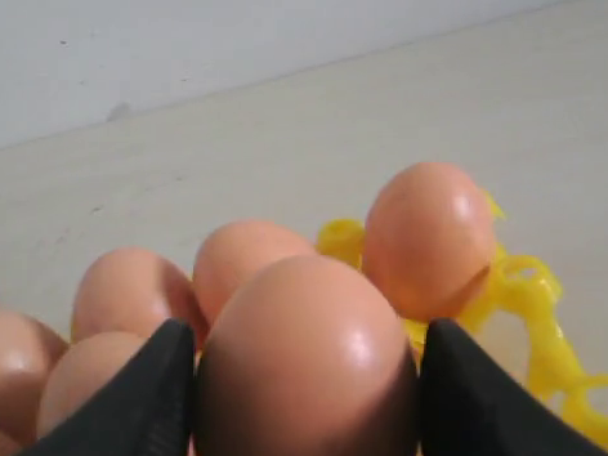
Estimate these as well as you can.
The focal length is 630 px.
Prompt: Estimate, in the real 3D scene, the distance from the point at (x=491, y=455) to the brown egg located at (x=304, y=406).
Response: Approx. 2.7 cm.

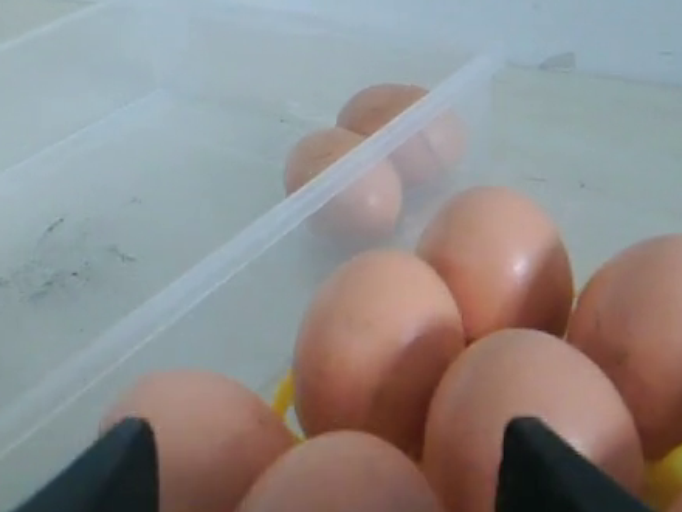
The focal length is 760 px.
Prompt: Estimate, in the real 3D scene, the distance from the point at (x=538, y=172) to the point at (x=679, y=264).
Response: Approx. 17.0 cm.

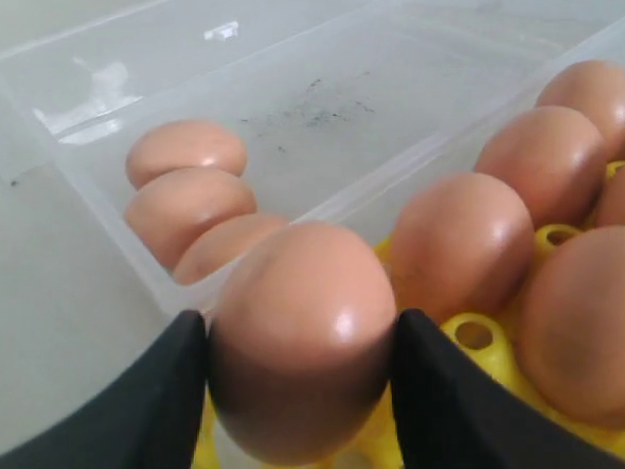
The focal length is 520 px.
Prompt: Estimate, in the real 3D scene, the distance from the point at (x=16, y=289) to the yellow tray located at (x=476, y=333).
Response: Approx. 20.6 cm.

